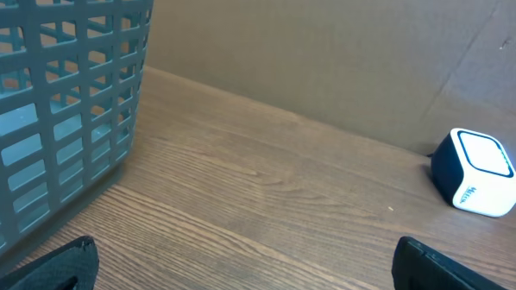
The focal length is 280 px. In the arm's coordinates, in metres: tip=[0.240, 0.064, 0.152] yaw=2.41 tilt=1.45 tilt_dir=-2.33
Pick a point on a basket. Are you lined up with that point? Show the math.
Basket: at (54, 48)
Spot straight below the gripper: below the picture
Gap right in the picture ≈ -0.121 m
Gap up in the picture ≈ 0.118 m
Picture right, in the arm's axes = (cos(yaw), sin(yaw)) = (cos(2.41), sin(2.41)) = (-0.744, 0.668)
Picture up, in the arm's axes = (-sin(yaw), cos(yaw)) = (-0.668, -0.744)
Move = gap right · picture right + gap up · picture up = -0.121 · (-0.744, 0.668) + 0.118 · (-0.668, -0.744) = (0.011, -0.169) m
Goal = tip + move = (0.240, 0.064) + (0.011, -0.169) = (0.251, -0.105) m
Distance to move = √(0.011² + (-0.169)²) = 0.169 m
Lined up (within 0.02 m)? 0.169 ≥ 0.02, so no
